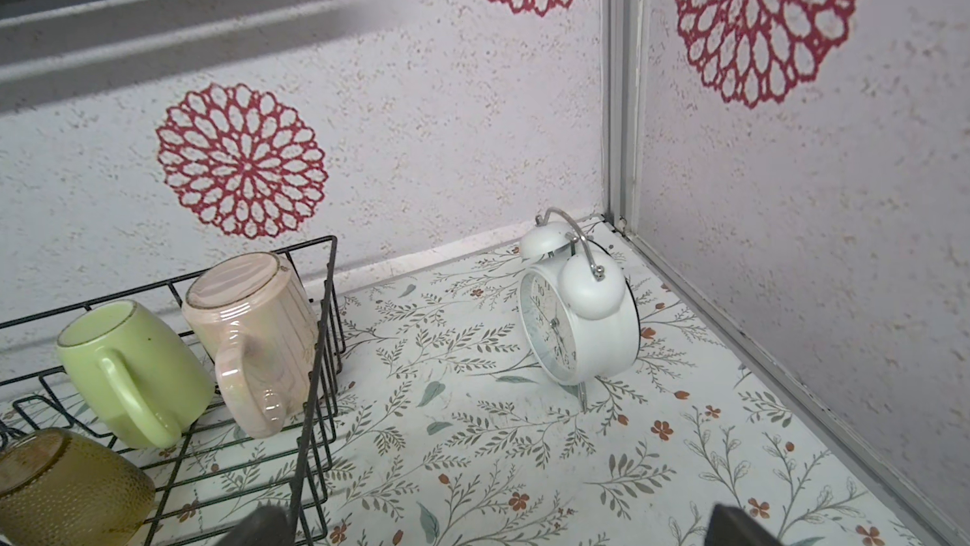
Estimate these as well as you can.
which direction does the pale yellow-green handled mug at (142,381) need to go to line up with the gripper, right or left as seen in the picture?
right

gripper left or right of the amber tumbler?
right

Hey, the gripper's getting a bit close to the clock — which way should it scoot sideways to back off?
left

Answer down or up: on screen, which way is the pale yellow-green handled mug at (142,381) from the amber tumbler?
up

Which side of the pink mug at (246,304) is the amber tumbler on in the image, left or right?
left

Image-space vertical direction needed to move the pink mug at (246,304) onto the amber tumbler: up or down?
down

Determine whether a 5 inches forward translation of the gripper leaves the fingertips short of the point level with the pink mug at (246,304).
yes

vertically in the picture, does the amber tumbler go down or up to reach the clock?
up

